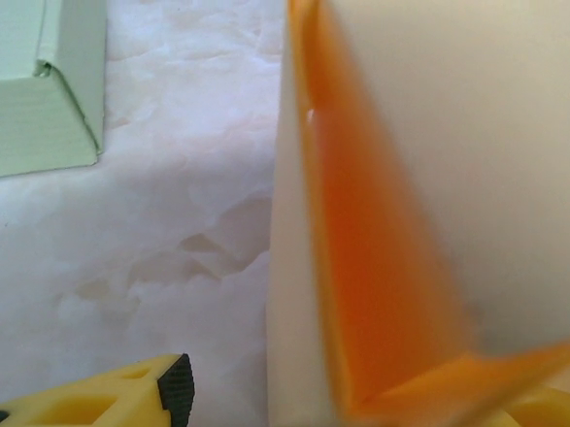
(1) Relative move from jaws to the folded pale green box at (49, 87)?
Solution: Head 8.1 cm left, 6.2 cm up and 5.7 cm forward.
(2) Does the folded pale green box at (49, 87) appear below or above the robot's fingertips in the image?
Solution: In the image, the folded pale green box at (49, 87) is above the robot's fingertips.
